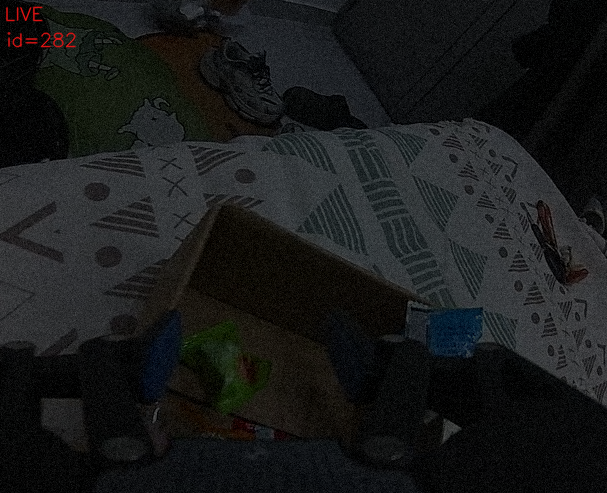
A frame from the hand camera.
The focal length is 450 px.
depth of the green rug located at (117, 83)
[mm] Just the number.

914

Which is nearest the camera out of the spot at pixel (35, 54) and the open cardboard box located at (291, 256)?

open cardboard box located at (291, 256)

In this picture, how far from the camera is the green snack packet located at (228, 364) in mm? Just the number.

234

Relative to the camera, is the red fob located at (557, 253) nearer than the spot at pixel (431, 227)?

no

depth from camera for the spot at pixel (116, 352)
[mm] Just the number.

93

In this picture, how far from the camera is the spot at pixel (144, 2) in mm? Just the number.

1096

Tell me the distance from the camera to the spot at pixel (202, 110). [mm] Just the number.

1004

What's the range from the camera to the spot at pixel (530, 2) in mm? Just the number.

1036

